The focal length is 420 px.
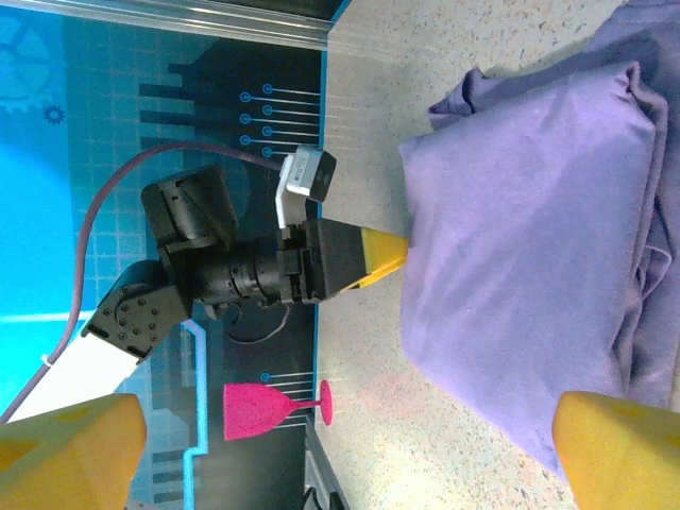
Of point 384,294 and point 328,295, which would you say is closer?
point 328,295

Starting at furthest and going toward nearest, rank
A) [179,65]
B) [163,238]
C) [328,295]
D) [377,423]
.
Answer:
[179,65] > [377,423] > [163,238] > [328,295]

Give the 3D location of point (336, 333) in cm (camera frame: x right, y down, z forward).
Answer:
(-0.8, 11.4, 64.6)

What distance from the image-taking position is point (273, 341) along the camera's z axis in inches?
31.60

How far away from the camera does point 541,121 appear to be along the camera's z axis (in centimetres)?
19.6

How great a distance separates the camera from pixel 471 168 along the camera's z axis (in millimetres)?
240

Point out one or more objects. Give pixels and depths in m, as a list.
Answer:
- purple t-shirt [531,244]: 0.213 m

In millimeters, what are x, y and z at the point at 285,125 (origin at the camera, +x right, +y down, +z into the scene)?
(-102, -241, 752)

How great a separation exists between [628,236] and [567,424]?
111 mm

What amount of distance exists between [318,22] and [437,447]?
0.687 meters

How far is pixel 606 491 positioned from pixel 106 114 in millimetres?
782

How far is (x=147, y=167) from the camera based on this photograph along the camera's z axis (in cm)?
69.4

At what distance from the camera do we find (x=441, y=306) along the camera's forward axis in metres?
0.283

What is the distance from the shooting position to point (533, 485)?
0.244 meters

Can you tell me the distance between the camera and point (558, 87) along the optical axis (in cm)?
18.6

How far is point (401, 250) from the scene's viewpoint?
1.053 feet

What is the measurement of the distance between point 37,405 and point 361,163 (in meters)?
0.418

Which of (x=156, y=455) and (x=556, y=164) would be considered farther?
(x=156, y=455)
